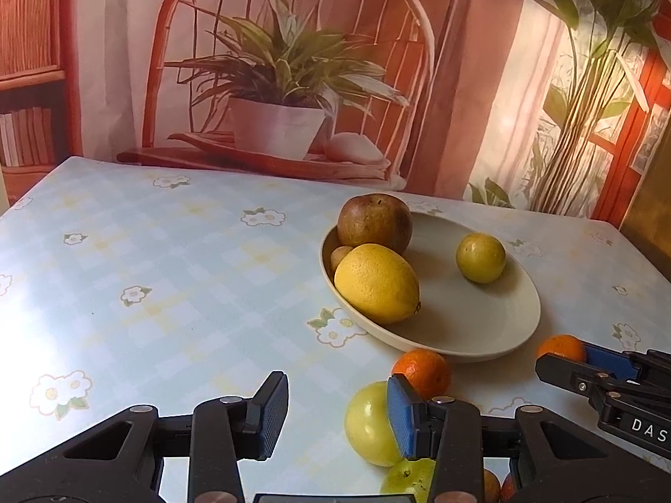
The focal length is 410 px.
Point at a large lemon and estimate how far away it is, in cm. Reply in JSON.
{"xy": [372, 277], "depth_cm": 27.7}
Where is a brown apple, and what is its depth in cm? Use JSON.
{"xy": [375, 217], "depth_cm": 32.9}
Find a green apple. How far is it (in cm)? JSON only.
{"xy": [366, 422], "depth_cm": 20.3}
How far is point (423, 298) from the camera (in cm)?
34.1
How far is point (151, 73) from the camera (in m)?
0.496
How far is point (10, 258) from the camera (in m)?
0.297
